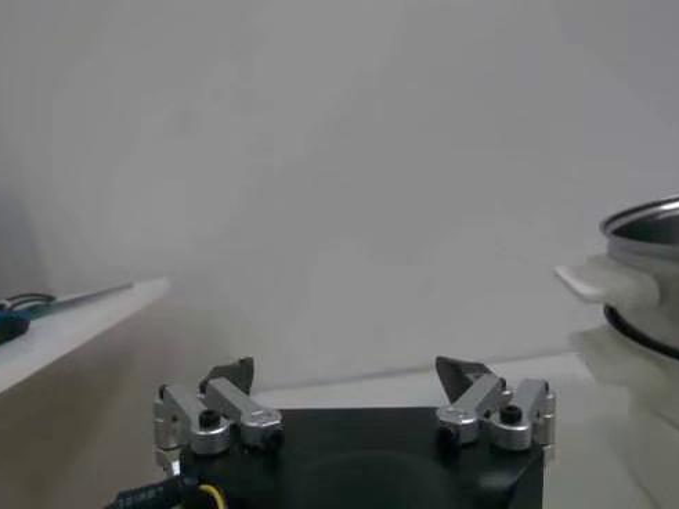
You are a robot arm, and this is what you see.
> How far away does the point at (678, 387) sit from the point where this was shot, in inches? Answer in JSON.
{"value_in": 11.6}
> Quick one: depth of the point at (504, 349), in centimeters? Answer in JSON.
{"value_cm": 66.6}
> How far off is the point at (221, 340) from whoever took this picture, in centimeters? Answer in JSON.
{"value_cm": 71.5}
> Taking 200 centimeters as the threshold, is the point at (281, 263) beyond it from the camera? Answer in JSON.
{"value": false}
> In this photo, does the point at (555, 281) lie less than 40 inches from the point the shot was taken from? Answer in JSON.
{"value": true}
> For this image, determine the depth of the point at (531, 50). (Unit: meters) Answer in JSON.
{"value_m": 0.601}
